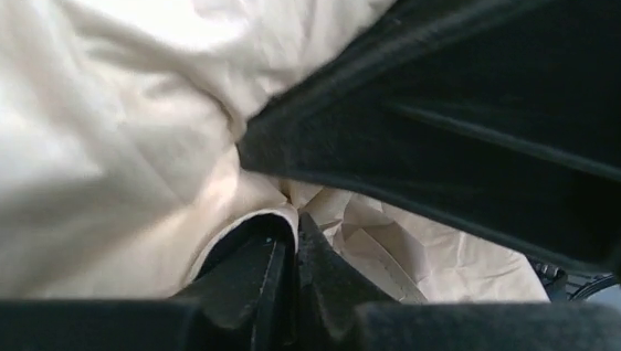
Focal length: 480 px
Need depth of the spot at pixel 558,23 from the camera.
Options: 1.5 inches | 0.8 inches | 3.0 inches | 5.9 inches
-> 3.0 inches
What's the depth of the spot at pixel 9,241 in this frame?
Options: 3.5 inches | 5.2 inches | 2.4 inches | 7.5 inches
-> 3.5 inches
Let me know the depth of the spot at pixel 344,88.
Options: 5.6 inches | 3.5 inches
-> 3.5 inches
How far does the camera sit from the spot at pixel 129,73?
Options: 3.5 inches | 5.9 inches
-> 3.5 inches
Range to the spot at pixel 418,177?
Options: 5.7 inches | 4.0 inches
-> 4.0 inches
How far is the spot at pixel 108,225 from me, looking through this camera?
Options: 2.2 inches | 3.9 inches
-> 3.9 inches
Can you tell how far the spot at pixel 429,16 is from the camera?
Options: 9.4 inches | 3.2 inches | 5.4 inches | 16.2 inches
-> 3.2 inches
